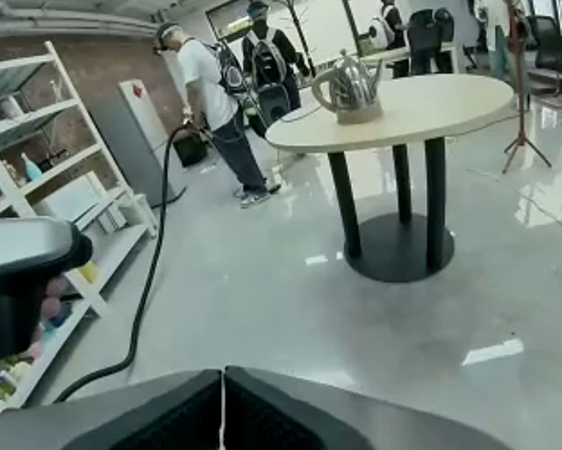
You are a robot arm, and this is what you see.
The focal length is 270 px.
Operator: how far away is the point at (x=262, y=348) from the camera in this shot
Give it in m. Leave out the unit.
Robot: 1.14
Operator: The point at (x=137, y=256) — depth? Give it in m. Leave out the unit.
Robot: 2.21
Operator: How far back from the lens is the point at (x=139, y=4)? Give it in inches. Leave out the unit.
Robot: 134
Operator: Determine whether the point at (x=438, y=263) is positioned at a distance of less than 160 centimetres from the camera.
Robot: Yes
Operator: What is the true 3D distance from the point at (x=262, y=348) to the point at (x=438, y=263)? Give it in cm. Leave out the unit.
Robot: 90
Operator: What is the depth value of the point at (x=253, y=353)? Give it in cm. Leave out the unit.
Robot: 112
